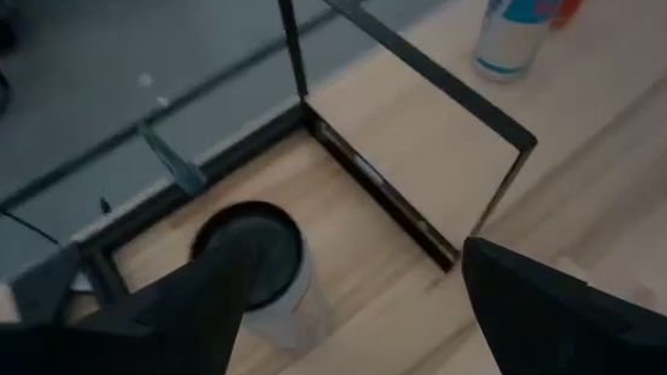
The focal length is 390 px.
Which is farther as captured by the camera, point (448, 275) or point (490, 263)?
point (448, 275)

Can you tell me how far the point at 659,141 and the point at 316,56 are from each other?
1479 mm

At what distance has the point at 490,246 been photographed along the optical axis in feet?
0.328

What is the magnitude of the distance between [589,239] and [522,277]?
30.3cm

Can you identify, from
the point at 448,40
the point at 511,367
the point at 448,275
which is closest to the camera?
the point at 511,367

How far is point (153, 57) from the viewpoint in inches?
69.15

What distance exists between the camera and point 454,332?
0.298 metres

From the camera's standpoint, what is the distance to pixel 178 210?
36.8cm

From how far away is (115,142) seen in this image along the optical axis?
152.8cm

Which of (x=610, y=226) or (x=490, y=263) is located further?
(x=610, y=226)

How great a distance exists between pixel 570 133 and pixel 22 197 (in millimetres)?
1766

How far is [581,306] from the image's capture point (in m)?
0.068

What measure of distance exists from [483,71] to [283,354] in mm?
301

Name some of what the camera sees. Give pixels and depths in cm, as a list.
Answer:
- white can (265, 277): 17.0 cm

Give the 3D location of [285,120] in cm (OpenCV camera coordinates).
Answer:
(-4.9, -6.9, 39.4)

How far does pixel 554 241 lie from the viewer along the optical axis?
0.327 metres

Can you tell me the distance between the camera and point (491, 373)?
0.927 feet

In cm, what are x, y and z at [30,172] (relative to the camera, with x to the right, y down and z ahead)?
(-118.5, -5.9, 148.7)
